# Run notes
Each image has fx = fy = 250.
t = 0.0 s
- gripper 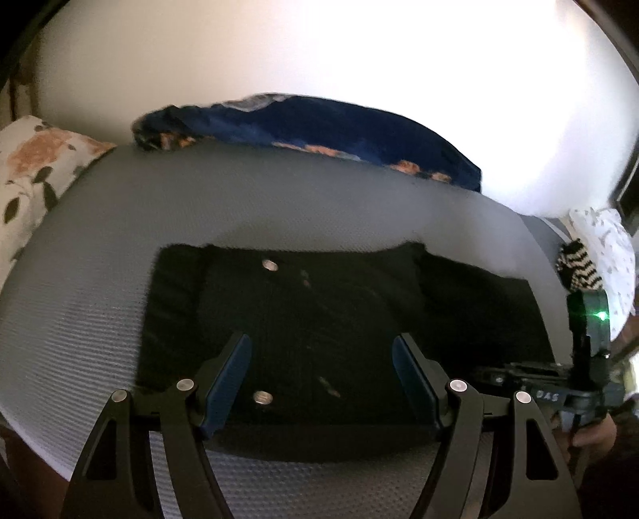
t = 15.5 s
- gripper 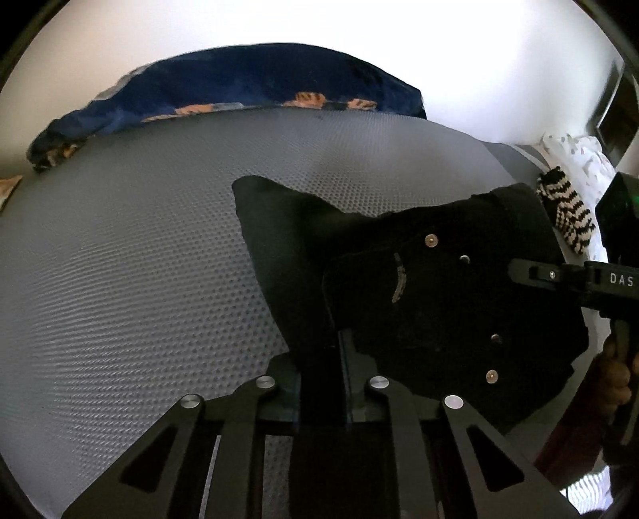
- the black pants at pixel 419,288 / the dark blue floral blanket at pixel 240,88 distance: 14.4 inches
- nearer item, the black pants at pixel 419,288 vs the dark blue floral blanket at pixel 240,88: The black pants
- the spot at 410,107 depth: 15.7 inches
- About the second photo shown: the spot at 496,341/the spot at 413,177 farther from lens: The spot at 413,177
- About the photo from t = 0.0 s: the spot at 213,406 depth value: 2.6 inches
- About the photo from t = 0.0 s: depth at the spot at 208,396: 2.7 inches
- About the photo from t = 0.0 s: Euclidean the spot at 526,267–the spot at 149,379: 25.2 inches
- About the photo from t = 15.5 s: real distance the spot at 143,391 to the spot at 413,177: 14.6 inches
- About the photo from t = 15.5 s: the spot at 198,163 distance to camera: 9.7 inches
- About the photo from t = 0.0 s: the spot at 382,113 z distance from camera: 16.7 inches
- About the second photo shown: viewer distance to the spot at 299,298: 4.9 inches
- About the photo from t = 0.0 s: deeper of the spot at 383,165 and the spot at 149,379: The spot at 383,165
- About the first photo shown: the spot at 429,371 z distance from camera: 3.2 inches
